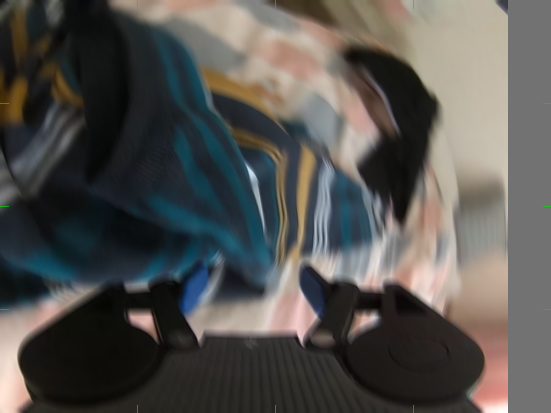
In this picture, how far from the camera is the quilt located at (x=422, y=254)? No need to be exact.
That's 25 inches.
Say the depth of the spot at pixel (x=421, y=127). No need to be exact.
20 inches from the camera.
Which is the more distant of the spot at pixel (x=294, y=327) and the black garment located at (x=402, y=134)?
The black garment located at (x=402, y=134) lies farther out.
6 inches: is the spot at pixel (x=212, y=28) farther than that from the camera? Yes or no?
yes
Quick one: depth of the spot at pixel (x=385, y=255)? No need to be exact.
The camera is 22 inches from the spot at pixel (x=385, y=255).
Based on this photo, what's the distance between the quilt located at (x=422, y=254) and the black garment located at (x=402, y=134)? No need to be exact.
That's roughly 15 inches.
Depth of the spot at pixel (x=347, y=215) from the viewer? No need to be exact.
16 inches, roughly.
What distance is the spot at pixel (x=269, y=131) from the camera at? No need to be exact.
The depth is 9 inches.
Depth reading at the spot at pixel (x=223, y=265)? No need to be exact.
It's about 9 inches away.
